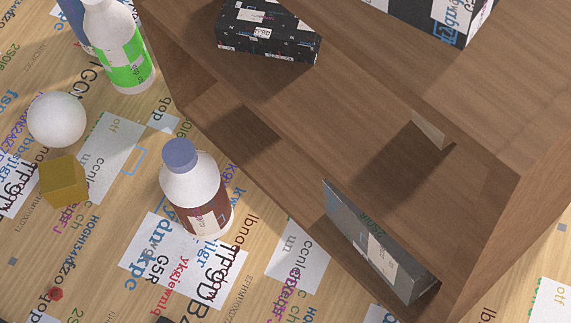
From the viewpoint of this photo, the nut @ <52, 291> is 709 mm away.
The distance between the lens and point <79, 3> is 749 mm.
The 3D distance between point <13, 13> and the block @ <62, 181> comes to 289 mm.
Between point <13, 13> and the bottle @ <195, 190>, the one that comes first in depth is the bottle @ <195, 190>.
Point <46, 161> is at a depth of 739 mm.
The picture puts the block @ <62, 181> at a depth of 727 mm.
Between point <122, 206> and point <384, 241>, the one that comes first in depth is point <384, 241>.
